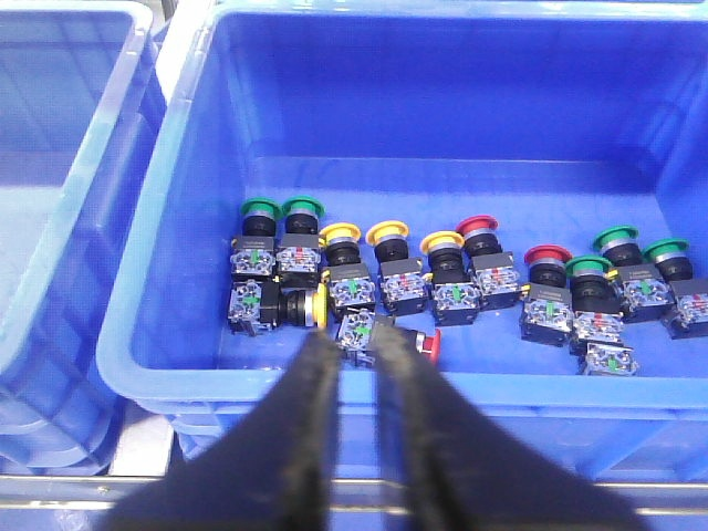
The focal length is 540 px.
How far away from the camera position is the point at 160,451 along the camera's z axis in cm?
37.4

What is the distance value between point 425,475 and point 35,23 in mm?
499

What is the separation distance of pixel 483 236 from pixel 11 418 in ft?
1.171

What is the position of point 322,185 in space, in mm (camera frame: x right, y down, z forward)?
(-32, -55, 535)

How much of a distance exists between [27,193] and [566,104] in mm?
511

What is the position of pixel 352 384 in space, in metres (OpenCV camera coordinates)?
(-0.001, 0.067, 0.254)

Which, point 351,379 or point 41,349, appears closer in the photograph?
point 351,379

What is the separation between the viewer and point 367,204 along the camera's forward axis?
1.713 feet

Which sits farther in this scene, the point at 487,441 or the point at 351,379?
the point at 351,379

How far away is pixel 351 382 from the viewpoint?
255mm

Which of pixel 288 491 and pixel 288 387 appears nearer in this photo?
pixel 288 491

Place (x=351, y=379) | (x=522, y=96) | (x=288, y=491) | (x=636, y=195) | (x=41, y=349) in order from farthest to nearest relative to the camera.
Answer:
(x=636, y=195) > (x=522, y=96) > (x=41, y=349) > (x=351, y=379) > (x=288, y=491)

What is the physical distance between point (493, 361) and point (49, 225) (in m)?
0.322

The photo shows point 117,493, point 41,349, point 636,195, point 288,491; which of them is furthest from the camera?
point 636,195

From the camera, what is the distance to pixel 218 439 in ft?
0.259

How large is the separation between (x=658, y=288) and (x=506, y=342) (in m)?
0.127

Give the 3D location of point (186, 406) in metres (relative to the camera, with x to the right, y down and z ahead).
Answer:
(-0.082, 0.080, 0.264)

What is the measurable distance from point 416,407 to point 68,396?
0.306 m

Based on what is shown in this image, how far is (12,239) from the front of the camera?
484 mm

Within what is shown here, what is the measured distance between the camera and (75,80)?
0.482 m

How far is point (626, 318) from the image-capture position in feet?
1.441

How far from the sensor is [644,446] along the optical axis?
0.319m

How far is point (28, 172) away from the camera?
535mm
